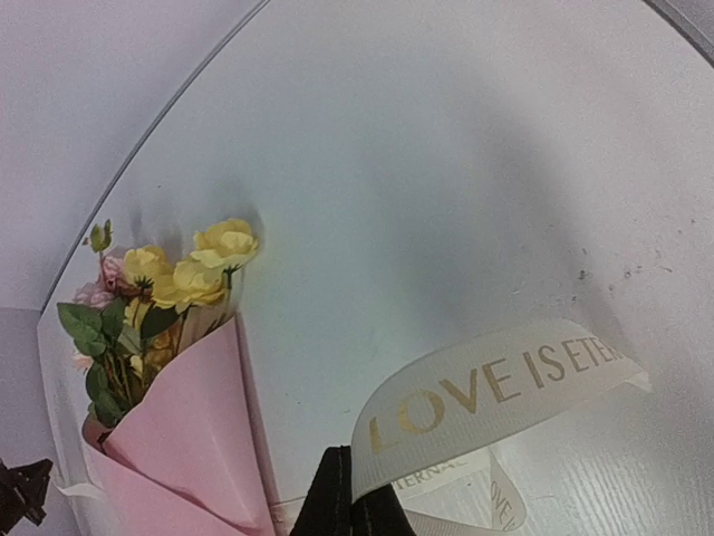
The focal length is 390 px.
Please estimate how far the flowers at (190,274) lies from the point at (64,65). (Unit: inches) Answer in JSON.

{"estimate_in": 13}

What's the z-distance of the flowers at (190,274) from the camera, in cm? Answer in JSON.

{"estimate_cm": 29}

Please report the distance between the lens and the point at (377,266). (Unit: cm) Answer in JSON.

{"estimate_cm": 25}

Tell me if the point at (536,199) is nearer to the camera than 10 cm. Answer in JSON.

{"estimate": false}

